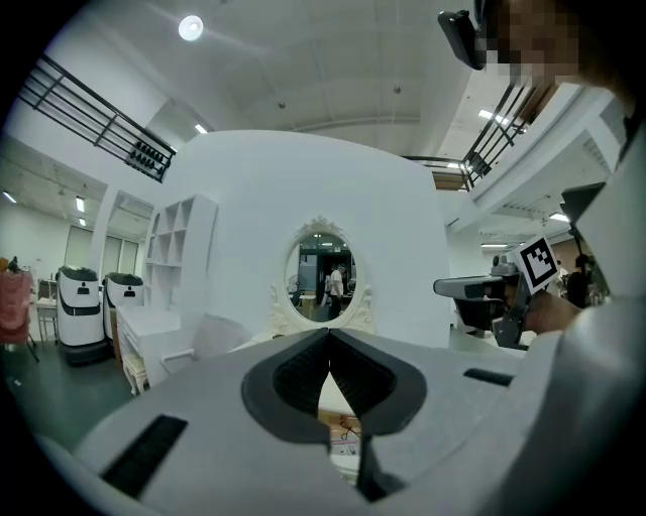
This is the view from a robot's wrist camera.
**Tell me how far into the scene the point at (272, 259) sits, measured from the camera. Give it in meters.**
1.029 meters

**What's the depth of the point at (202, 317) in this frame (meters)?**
1.025 meters

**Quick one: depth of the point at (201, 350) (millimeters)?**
863 millimeters

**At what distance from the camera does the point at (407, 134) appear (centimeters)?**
385.8 centimeters

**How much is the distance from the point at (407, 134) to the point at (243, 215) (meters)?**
5.643 meters

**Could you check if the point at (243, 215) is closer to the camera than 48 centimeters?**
No

